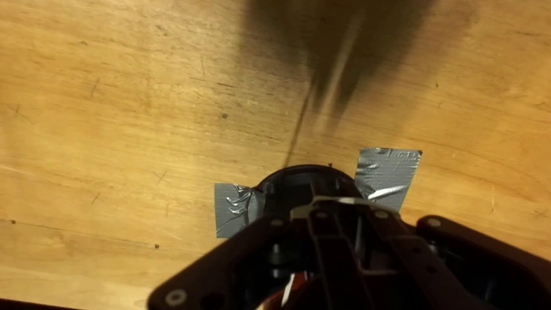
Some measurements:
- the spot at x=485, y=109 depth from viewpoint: 225 millimeters
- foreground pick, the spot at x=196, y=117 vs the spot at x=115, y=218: The spot at x=196, y=117
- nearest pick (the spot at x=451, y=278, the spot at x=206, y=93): The spot at x=451, y=278
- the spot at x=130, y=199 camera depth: 283 millimeters
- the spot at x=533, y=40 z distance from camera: 197 millimeters
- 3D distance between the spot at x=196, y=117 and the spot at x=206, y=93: 22 millimeters
